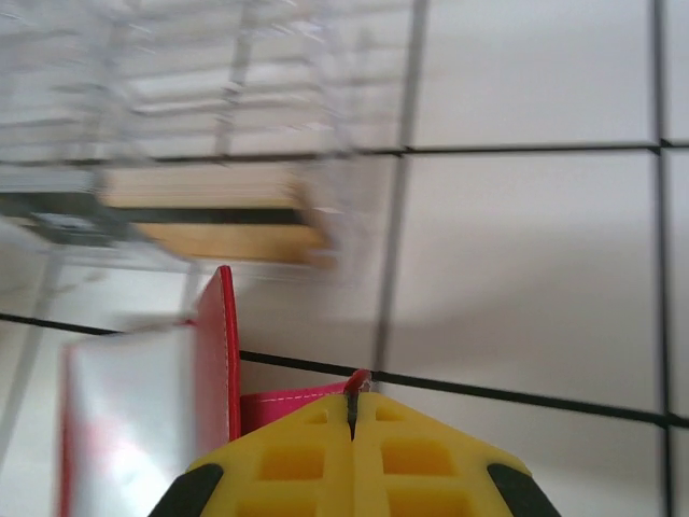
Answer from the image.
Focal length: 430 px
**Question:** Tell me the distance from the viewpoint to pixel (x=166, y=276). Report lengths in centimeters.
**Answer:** Approximately 21.9 centimetres.

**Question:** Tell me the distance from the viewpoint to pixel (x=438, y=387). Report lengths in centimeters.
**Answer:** Approximately 16.5 centimetres.

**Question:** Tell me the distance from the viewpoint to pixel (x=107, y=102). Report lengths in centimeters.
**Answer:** Approximately 26.7 centimetres.

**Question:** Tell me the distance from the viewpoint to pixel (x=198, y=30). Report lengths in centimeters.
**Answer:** Approximately 25.7 centimetres.

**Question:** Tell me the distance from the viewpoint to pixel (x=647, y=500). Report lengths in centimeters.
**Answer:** Approximately 13.6 centimetres.

